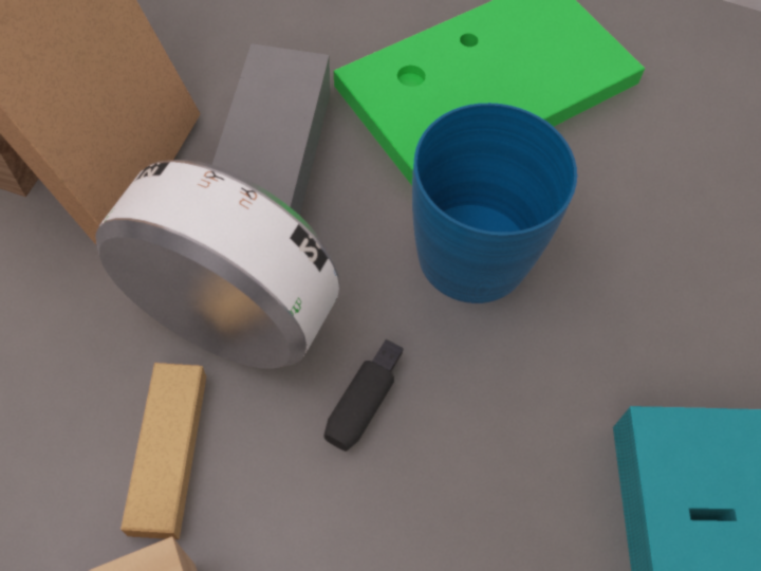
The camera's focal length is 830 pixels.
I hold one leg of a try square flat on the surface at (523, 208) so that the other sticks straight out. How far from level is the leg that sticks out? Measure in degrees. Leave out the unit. 8
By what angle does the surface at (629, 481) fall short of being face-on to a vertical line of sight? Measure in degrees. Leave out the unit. 90
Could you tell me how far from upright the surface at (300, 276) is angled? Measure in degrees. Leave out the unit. 34
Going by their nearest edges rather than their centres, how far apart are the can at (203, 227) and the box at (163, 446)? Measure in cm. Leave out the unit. 0.9
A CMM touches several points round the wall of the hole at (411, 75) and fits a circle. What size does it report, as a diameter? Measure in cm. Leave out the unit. 1.4
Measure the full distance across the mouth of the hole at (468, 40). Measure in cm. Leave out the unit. 0.9
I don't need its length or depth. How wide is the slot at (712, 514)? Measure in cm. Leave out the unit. 0.4
